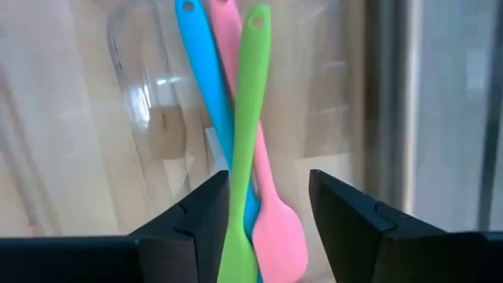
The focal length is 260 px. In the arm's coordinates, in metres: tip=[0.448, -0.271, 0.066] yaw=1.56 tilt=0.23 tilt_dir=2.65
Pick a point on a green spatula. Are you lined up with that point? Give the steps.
Green spatula: at (244, 149)
Going straight down, the gripper lands at: (256, 153)
Gap right in the image ≈ -0.008 m
Gap up in the image ≈ 0.003 m
Image right, in the arm's axes = (cos(yaw), sin(yaw)) = (cos(1.56), sin(1.56)) = (0.011, 1.000)
Image up, in the arm's axes = (-sin(yaw), cos(yaw)) = (-1.000, 0.011)
Move = gap right × image right + gap up × image up = -0.008 × (0.011, 1.000) + 0.003 × (-1.000, 0.011) = (-0.003, -0.008) m
Goal = tip + move = (0.448, -0.271) + (-0.003, -0.008) = (0.445, -0.279) m
Distance to move = √((-0.003)² + (-0.008)²) = 0.009 m
Lined up (within 0.02 m)? 0.009 < 0.02, so yes
